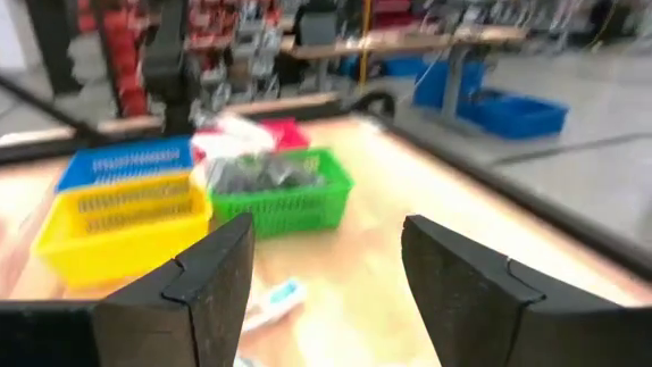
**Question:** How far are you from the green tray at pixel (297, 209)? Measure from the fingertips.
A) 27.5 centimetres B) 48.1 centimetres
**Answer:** A

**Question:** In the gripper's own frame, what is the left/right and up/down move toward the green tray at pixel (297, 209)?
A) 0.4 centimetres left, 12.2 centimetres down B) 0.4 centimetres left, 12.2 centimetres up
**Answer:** A

